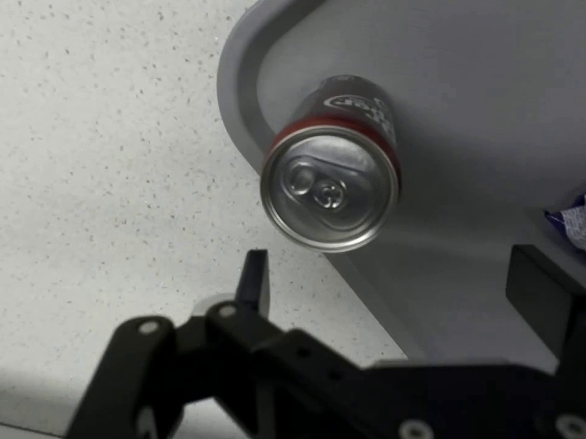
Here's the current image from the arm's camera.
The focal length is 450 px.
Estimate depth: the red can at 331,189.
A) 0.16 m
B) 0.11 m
A
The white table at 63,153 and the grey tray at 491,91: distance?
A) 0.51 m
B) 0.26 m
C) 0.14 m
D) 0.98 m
B
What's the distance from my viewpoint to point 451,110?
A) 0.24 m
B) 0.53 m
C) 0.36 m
A
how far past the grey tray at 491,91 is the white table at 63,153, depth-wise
0.06 m
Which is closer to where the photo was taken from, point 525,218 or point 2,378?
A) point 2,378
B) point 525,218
B
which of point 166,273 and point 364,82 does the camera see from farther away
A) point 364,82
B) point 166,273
B
